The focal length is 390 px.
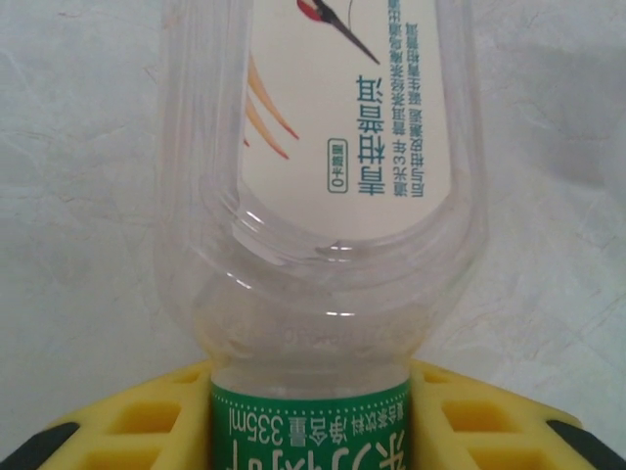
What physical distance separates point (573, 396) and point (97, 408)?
123 mm

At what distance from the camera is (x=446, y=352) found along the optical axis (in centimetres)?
11.0

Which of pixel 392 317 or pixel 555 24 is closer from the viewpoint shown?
pixel 392 317

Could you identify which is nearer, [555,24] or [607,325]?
[607,325]

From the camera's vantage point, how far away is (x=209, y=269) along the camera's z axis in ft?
0.348

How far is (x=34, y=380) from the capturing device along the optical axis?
3.82 inches

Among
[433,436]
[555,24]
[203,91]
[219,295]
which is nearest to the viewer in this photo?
[433,436]

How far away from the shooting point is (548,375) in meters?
0.111

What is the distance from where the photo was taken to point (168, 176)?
11.6 centimetres

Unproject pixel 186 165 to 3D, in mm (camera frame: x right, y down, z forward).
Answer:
(-37, -21, 116)

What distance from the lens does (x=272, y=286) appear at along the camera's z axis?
102 mm

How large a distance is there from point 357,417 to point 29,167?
114 mm

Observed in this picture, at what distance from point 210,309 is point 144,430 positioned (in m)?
0.037

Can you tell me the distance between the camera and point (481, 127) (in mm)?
132

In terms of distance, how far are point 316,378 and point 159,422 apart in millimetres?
30

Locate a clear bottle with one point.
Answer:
(323, 294)

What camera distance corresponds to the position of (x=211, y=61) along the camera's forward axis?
0.126m

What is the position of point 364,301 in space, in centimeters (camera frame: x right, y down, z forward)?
(1.6, 1.8, 10.6)
